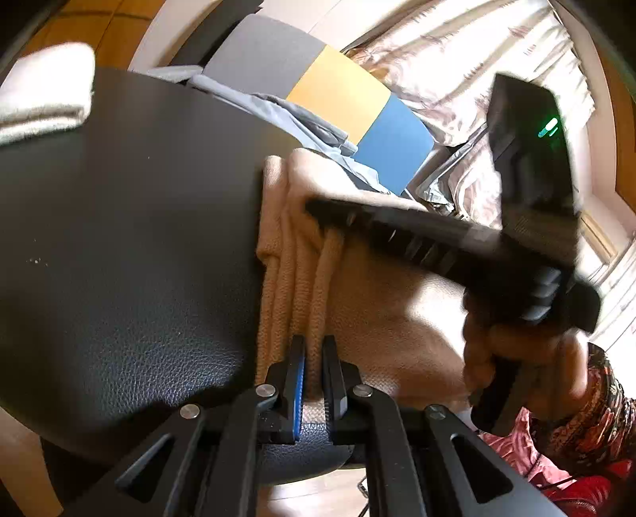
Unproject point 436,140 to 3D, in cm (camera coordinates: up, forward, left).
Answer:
(78.9, 111.2, -71.2)

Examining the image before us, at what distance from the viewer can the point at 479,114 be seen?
959mm

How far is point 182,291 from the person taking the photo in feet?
0.385

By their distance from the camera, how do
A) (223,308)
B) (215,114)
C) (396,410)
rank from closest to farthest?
(396,410)
(223,308)
(215,114)

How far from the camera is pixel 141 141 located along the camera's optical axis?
164 mm

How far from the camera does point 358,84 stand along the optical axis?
2.618 ft

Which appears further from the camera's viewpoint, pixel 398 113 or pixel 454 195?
pixel 454 195

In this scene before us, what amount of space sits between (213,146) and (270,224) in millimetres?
145

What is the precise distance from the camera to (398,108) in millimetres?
911

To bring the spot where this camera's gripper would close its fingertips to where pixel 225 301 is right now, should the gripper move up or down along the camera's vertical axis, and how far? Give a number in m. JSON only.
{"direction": "up", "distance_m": 0.022}

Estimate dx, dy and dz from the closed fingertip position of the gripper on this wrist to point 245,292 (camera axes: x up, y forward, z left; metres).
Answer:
(0.026, 0.013, 0.040)

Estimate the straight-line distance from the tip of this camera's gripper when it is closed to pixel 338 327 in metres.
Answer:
0.017

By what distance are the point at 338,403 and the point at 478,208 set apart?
1967 millimetres

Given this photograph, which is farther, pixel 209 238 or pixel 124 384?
pixel 209 238

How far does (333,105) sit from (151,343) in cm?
107.0

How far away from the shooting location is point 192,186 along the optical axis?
0.564 feet

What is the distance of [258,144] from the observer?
1.021 feet

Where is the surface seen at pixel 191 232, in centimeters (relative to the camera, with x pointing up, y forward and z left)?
(3.0, 14.4, 7.9)

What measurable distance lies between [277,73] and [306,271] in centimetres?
98.9

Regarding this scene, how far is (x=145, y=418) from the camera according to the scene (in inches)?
2.73

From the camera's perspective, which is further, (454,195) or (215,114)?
(454,195)

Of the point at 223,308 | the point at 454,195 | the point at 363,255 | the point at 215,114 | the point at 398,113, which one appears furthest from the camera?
the point at 454,195

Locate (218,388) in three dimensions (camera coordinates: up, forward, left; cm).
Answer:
(-5.1, 9.9, 4.3)

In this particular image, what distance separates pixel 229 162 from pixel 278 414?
24.2 cm

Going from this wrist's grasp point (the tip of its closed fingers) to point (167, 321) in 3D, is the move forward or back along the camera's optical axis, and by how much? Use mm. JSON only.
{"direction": "back", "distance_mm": 28}

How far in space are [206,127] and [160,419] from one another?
0.325m

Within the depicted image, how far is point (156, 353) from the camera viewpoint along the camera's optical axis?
0.294 feet
